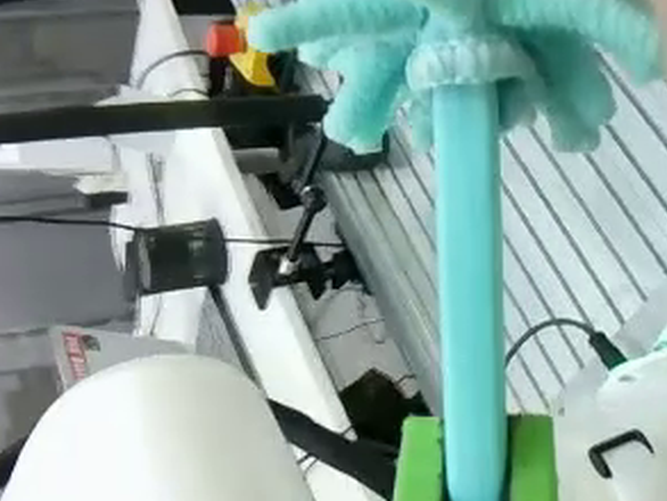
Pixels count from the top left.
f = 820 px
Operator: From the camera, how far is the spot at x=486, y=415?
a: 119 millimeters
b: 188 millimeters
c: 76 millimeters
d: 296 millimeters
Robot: a
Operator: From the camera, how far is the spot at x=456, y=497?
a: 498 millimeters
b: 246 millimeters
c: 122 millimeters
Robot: c
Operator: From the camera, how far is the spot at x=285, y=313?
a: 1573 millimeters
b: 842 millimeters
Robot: b
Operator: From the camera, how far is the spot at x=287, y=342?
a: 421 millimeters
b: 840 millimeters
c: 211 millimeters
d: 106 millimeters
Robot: b
